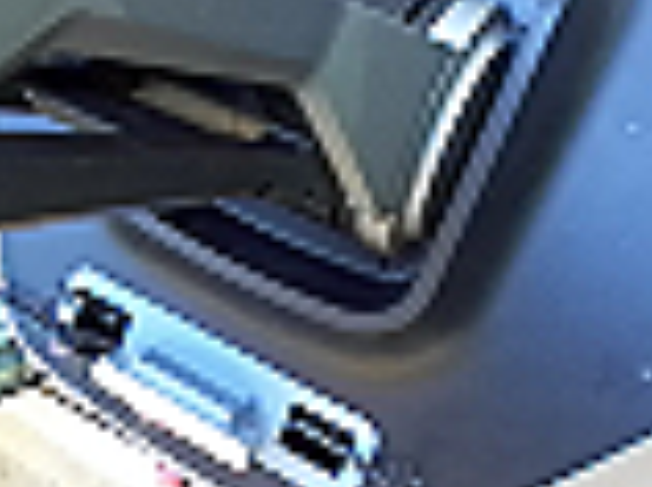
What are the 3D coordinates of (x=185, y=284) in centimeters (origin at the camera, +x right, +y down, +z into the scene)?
(-7.9, 2.3, 41.4)

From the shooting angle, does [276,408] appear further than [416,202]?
Yes

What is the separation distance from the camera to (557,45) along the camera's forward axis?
353 mm

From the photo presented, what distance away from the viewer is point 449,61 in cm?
28.2

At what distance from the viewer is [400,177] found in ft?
0.956

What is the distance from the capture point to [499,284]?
36.8 cm

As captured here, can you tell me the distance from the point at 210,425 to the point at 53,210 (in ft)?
0.806

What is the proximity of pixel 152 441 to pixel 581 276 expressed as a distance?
26.6 cm

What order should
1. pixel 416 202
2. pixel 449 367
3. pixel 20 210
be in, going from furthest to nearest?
pixel 449 367 → pixel 416 202 → pixel 20 210

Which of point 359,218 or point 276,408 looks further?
point 276,408

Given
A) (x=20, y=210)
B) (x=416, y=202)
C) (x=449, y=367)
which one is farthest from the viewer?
(x=449, y=367)

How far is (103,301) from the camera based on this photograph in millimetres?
423

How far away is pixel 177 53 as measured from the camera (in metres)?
0.163

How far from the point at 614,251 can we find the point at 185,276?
0.721 feet

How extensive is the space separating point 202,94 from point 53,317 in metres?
0.226

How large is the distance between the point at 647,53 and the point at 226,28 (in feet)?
0.801

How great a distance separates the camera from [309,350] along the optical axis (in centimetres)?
39.5

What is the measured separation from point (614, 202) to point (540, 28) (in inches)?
3.48

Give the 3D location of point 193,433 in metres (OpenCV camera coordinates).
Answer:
(-0.071, 0.102, 0.395)

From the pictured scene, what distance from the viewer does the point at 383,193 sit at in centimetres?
28.9

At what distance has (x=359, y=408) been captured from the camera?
392mm

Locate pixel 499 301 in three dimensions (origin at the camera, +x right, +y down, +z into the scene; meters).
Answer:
(0.084, 0.028, 0.369)

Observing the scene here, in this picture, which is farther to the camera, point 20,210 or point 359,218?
point 359,218
